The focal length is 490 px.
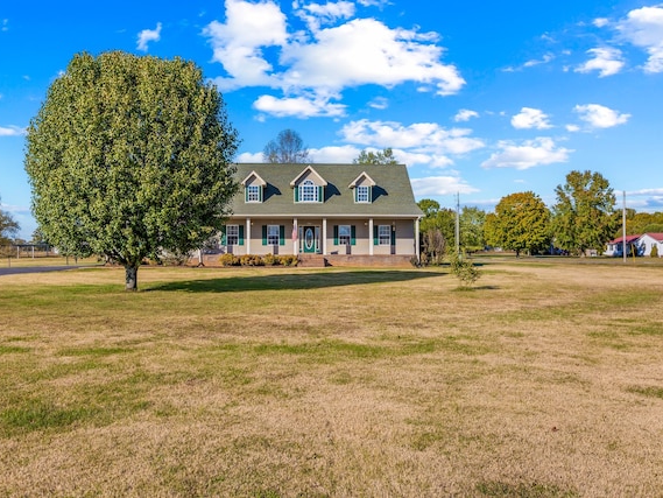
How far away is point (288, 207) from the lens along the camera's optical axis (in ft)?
130

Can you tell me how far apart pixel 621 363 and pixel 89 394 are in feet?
25.3

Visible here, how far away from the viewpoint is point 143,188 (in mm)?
16653

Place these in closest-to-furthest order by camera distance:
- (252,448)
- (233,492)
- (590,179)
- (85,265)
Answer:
1. (233,492)
2. (252,448)
3. (85,265)
4. (590,179)

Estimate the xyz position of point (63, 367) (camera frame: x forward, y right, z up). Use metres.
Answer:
(7.17, -4.02, -1.78)

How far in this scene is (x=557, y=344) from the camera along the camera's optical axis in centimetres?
913

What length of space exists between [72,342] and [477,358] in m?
7.38

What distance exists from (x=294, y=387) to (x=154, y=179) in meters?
13.0

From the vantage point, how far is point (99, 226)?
55.2ft

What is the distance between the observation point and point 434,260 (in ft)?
131

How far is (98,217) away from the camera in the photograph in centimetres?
1675

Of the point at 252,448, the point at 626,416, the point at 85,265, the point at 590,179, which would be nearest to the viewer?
the point at 252,448

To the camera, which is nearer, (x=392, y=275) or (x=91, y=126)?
(x=91, y=126)

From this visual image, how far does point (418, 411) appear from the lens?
17.7ft

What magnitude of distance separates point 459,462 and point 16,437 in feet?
13.5

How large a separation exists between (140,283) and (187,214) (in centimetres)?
697

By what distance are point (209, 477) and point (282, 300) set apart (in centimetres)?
1248

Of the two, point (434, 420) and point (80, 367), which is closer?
point (434, 420)

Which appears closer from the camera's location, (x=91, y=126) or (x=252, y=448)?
(x=252, y=448)

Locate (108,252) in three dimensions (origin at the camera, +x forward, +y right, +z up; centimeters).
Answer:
(1801, -837, -13)

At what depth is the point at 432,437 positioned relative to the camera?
15.3 feet

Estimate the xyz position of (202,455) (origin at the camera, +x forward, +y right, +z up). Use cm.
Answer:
(422, -114, -181)

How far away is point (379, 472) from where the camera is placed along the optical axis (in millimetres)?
3971
